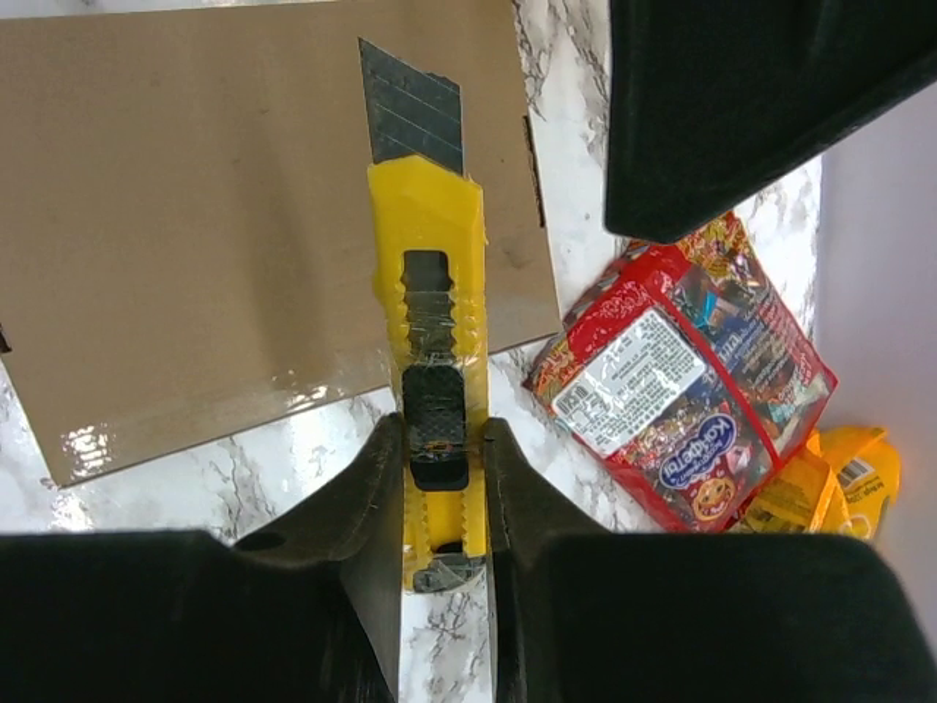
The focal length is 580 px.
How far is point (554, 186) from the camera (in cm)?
39.2
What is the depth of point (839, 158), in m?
0.492
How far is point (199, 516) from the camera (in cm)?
33.4
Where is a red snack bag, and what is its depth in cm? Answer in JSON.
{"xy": [681, 372], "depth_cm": 41.0}
